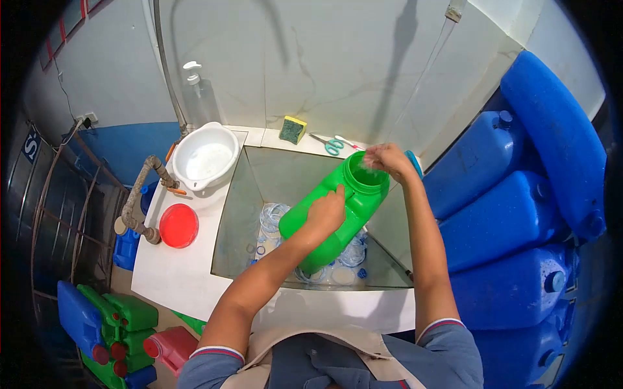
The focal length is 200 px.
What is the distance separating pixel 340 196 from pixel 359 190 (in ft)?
0.306

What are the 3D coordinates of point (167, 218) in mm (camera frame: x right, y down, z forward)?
(-405, 67, 431)

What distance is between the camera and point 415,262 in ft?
1.104

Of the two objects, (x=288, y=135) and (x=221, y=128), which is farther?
(x=288, y=135)

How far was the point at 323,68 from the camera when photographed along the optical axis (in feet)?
1.450

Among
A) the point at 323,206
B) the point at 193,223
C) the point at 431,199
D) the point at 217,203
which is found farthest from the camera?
the point at 431,199

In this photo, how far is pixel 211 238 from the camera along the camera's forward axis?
0.464 meters

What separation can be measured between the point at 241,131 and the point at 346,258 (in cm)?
69.8

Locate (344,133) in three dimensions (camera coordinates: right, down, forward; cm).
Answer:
(9.9, -21.2, 67.4)

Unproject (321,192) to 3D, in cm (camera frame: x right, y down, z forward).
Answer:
(1.3, -0.4, 54.6)

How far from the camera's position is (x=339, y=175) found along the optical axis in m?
0.527

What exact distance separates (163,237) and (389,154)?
61.6 centimetres

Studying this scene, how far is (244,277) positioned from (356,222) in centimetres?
31.2

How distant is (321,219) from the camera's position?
1.252 ft

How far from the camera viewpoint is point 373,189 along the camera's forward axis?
49.1cm

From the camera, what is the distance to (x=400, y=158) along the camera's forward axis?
37.5cm

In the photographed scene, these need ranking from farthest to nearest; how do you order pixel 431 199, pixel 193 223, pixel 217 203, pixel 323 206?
1. pixel 431 199
2. pixel 217 203
3. pixel 193 223
4. pixel 323 206

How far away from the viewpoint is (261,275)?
1.004 feet

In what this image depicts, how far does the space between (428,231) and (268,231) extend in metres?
0.718

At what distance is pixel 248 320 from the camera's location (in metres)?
0.269

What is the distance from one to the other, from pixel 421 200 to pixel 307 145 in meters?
0.421

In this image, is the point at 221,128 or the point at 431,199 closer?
the point at 221,128

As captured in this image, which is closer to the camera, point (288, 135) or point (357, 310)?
point (357, 310)
